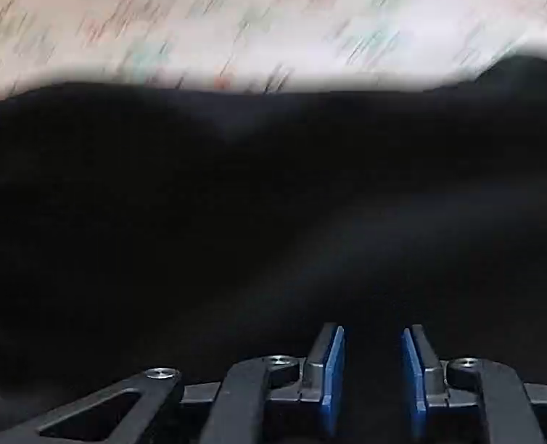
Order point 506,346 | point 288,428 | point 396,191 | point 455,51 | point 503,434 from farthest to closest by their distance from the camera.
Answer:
point 455,51, point 396,191, point 506,346, point 288,428, point 503,434

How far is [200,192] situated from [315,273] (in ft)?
0.148

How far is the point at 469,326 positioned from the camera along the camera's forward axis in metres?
0.160

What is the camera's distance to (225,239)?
6.69 inches

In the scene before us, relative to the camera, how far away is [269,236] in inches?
6.73

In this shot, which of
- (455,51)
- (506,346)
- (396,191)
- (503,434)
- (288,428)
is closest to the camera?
(503,434)

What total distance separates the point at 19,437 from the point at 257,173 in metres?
0.121

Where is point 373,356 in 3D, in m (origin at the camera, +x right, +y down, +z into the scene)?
(0.029, 0.040, 0.156)

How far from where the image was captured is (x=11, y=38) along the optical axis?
0.966 feet

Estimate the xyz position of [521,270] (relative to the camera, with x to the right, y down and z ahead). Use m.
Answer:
(0.082, 0.017, 0.167)

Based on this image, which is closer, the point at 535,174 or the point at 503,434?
the point at 503,434

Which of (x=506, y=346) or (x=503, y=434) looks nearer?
(x=503, y=434)

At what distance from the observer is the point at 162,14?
29.7 cm

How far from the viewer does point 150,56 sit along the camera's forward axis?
0.897 ft

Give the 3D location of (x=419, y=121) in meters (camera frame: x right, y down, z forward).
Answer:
(0.052, -0.037, 0.189)

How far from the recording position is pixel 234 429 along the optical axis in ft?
0.259

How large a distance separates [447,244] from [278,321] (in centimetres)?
6.1

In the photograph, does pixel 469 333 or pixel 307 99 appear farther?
pixel 307 99

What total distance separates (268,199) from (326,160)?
2.4 centimetres

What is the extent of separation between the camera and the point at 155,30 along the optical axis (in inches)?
11.36

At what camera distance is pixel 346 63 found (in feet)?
0.858
